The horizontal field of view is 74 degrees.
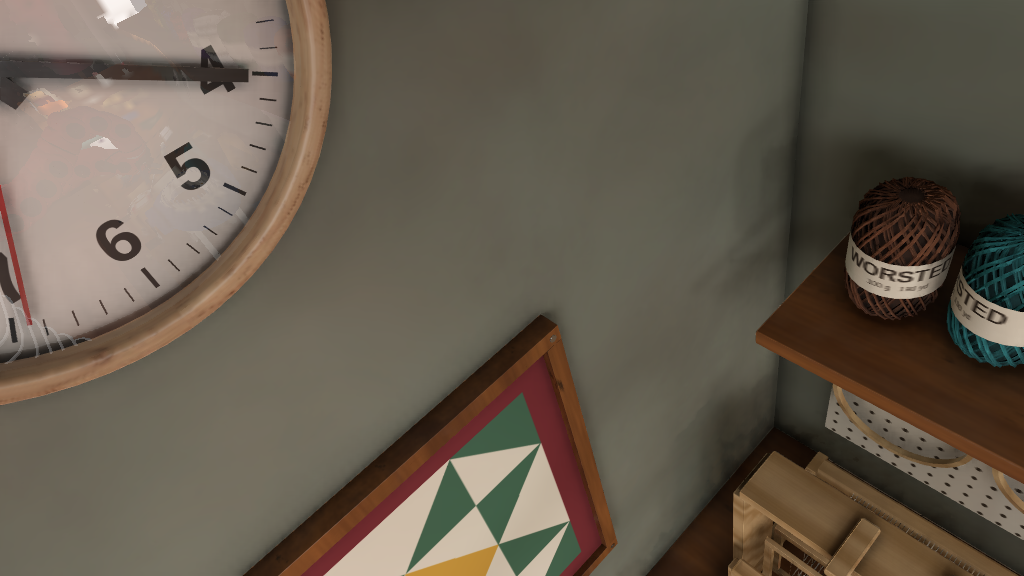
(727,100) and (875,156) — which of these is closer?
(727,100)

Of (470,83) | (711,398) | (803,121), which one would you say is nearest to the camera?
(470,83)

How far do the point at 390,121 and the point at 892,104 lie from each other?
57.7 centimetres

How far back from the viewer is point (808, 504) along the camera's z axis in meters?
0.844

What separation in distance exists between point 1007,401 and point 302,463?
0.636m

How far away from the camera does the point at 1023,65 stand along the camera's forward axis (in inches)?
24.27

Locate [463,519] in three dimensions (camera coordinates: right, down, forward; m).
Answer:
(-0.048, 0.231, 0.677)

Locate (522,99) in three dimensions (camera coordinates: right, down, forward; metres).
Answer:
(0.008, -0.142, 0.510)

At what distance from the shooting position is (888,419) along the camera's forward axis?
1.036 metres

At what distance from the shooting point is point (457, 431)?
0.591 m

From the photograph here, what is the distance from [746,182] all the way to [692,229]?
0.341ft

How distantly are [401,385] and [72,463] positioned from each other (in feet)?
0.758

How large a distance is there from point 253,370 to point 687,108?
0.464m

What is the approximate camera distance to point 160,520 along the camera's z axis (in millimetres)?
451

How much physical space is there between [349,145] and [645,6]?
287 mm

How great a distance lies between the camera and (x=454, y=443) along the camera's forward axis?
0.612 m

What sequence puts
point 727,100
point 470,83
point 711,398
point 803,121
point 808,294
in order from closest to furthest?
point 470,83, point 727,100, point 808,294, point 803,121, point 711,398

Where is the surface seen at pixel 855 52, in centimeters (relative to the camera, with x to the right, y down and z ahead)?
(36.8, -25.2, 72.6)

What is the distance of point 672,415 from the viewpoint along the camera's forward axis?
0.959 meters

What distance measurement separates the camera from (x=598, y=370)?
2.501 ft

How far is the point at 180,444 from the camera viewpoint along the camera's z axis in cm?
43.7

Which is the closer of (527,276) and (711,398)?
(527,276)

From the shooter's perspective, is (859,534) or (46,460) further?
(859,534)
